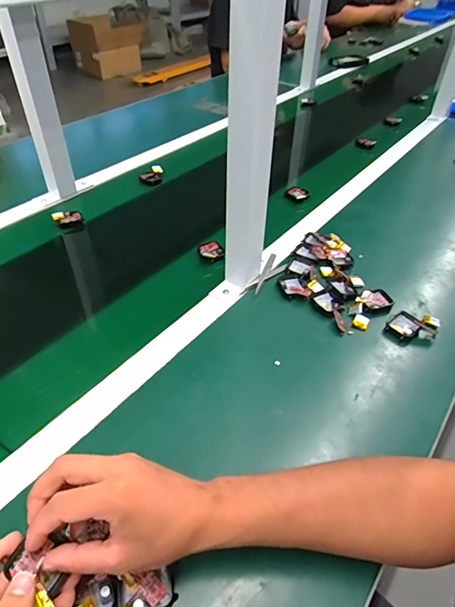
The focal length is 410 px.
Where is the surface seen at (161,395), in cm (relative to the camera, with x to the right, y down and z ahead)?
(-7.5, 10.5, 47.5)

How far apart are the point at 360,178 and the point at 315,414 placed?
3.642ft

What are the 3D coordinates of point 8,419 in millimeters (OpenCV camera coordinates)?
(-238, 126, 450)

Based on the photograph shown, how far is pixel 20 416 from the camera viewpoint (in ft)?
1.489

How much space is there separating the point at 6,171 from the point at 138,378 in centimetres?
70.0

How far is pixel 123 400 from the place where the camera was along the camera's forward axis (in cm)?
46.4

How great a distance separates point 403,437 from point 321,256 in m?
0.304

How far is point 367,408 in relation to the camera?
0.468 metres

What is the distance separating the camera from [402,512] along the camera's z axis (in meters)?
0.325

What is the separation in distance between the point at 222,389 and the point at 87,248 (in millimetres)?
539

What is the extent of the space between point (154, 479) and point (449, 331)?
0.434 meters

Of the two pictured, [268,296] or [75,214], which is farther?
[75,214]

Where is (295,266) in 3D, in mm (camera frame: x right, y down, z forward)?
(104, -57, 634)

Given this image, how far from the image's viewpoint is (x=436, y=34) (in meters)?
1.748

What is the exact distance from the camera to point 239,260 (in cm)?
58.0

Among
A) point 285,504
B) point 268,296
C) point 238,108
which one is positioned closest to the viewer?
point 285,504

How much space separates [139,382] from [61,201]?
0.460m

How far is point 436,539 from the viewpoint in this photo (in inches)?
12.74

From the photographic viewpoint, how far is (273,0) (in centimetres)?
38.9

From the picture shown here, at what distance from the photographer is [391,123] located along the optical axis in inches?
42.15

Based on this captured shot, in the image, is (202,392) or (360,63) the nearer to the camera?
(202,392)

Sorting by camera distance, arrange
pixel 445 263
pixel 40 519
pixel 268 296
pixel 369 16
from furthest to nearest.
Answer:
pixel 369 16 → pixel 445 263 → pixel 268 296 → pixel 40 519

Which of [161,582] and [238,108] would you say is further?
[238,108]
